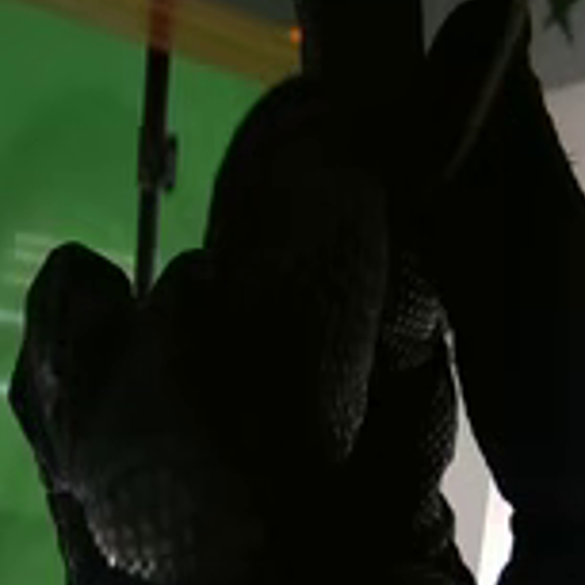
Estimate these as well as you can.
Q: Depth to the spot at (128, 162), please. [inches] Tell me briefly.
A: From the lens, the spot at (128, 162) is about 49.0 in away.
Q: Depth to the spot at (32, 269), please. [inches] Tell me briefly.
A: From the lens, the spot at (32, 269) is about 46.1 in away.
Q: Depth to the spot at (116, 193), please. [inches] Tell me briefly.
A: From the lens, the spot at (116, 193) is about 48.8 in away.
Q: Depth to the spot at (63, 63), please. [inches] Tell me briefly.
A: From the lens, the spot at (63, 63) is about 45.2 in away.
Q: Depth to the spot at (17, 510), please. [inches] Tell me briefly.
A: From the lens, the spot at (17, 510) is about 47.6 in away.
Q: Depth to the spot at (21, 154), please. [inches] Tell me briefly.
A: From the lens, the spot at (21, 154) is about 44.5 in away.
